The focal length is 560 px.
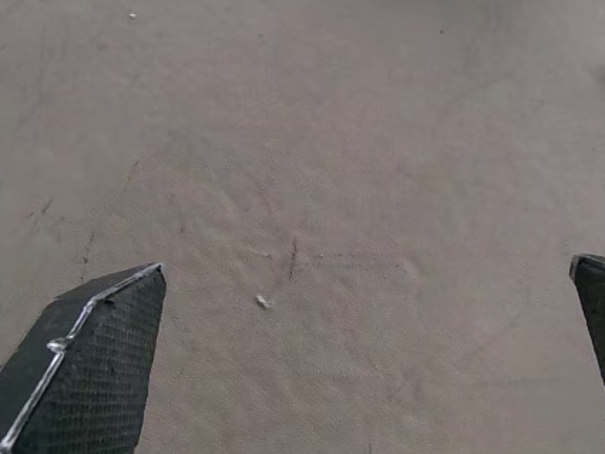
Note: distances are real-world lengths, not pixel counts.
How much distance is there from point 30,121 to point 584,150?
0.536 ft

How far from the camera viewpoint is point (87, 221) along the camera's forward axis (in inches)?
5.71

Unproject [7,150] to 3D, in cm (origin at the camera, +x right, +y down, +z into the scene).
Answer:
(-7.9, -2.1, 15.2)

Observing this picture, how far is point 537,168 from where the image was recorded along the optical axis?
0.542ft

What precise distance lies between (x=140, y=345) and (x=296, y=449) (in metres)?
0.057

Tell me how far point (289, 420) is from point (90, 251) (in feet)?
0.212

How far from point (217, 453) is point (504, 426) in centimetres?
6.8

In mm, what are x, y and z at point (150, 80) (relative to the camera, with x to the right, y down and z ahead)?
(-45, -43, 166)

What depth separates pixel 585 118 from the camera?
0.575ft

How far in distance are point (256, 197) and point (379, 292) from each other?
42mm

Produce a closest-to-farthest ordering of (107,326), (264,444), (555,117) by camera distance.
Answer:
(107,326)
(264,444)
(555,117)

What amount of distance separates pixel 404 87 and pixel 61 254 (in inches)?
4.31

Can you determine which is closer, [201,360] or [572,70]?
[201,360]

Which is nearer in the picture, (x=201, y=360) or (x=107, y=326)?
(x=107, y=326)

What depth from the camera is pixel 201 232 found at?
14.7 cm

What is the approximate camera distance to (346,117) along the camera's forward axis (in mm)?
166

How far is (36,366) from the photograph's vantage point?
66mm

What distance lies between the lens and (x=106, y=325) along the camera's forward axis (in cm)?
7.8

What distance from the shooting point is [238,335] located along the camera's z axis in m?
0.138

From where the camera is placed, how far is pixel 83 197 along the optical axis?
14.8 cm

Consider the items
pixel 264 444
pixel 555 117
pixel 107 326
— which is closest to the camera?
pixel 107 326

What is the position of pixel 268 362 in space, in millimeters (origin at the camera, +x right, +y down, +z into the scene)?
(-8, 33, 137)

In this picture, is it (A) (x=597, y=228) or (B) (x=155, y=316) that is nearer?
(B) (x=155, y=316)
